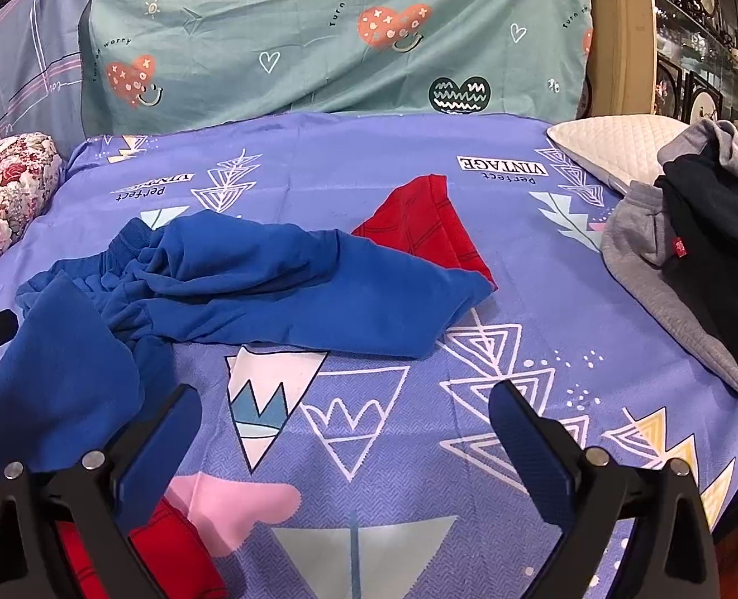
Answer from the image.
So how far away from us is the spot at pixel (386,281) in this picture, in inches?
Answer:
10.6 inches
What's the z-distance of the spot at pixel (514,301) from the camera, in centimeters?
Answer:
30.1 centimeters
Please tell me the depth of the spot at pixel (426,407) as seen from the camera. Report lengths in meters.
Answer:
0.214 meters
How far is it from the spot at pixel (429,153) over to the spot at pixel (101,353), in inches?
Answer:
21.4 inches
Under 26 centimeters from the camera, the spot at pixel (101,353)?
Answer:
Yes
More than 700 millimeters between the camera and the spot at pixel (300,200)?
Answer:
No
